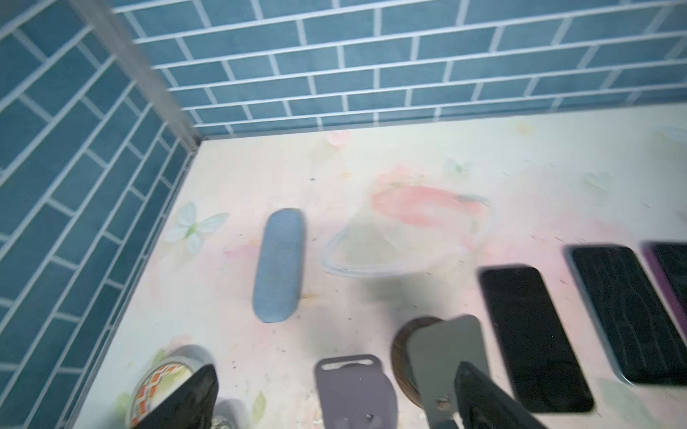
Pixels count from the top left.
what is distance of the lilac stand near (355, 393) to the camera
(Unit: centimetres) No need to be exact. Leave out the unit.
20

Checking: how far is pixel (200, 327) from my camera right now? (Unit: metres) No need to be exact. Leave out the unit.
0.35

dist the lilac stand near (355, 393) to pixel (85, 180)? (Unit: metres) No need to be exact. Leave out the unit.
0.49

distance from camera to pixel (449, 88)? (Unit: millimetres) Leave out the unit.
454

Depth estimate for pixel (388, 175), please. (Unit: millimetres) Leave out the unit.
426

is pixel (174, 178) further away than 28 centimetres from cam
Yep

